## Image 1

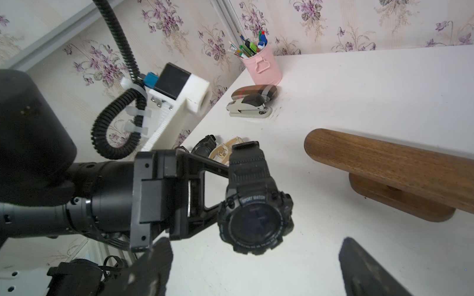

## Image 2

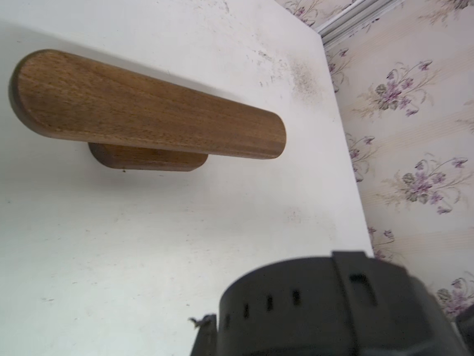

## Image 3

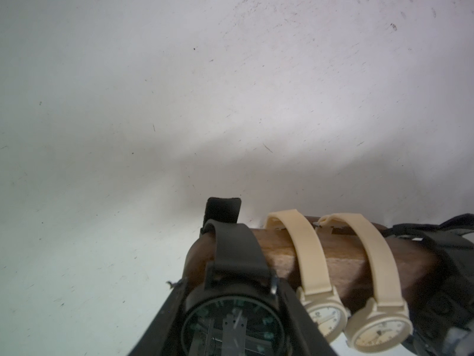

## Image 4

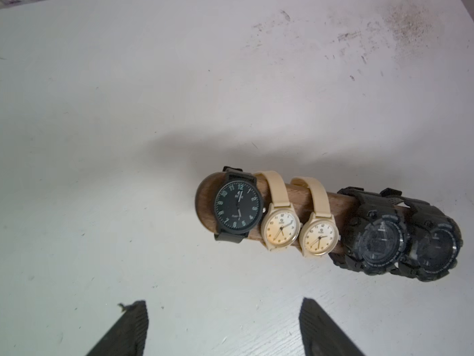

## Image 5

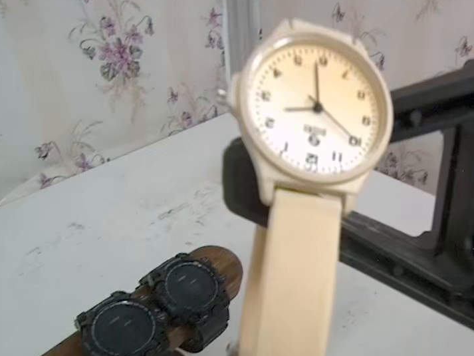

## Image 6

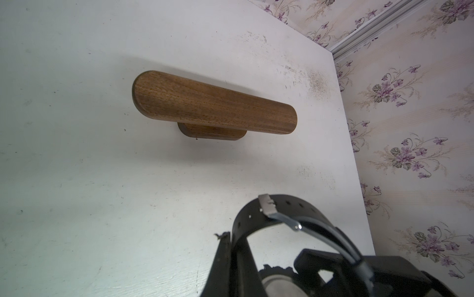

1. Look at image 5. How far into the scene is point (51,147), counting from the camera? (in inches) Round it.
28 inches.
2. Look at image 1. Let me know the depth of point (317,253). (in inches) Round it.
12 inches.
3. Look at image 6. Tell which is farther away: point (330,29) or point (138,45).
Point (330,29).
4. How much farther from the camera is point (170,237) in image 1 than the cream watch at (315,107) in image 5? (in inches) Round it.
3 inches.
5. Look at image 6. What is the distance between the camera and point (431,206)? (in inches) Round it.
18 inches.
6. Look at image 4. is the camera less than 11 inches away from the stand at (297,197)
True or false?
True.
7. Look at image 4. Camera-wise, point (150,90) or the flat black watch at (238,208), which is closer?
The flat black watch at (238,208).
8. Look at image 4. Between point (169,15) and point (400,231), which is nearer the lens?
Point (400,231).
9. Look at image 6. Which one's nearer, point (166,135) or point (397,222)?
Point (166,135).
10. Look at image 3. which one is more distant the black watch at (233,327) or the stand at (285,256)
The stand.
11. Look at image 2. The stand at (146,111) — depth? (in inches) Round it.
8 inches.
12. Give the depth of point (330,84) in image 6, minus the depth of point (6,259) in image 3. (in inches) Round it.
17 inches.
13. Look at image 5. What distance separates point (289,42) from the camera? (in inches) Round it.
4 inches.
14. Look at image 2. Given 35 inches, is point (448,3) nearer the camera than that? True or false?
True.
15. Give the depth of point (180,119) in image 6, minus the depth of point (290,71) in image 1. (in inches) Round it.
-16 inches.
